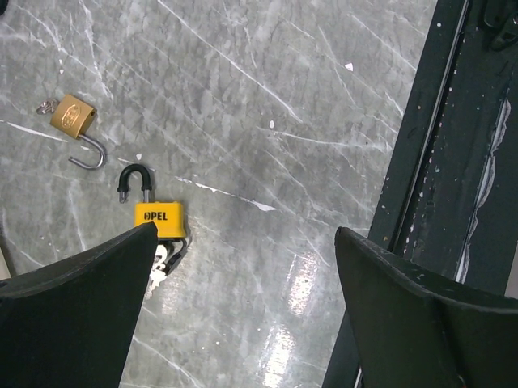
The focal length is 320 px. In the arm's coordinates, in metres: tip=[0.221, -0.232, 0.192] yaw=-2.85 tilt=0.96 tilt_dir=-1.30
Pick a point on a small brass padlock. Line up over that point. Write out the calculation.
Small brass padlock: at (73, 115)
Going straight down, the gripper lands at: (247, 227)
Error right in the image ≈ -0.177 m
Error up in the image ≈ 0.110 m
Image right, in the arm's axes = (cos(yaw), sin(yaw)) = (cos(-2.85), sin(-2.85)) = (-0.958, -0.287)
Image up, in the arm's axes = (-sin(yaw), cos(yaw)) = (0.287, -0.958)
Move = error right × image right + error up × image up = -0.177 × (-0.958, -0.287) + 0.110 × (0.287, -0.958) = (0.201, -0.055) m
New position = tip + move = (0.221, -0.232) + (0.201, -0.055) = (0.422, -0.287) m
Length of the move = √(0.201² + (-0.055)²) = 0.208 m
Lined up before moving (within 0.02 m)? 0.208 ≥ 0.02, so no
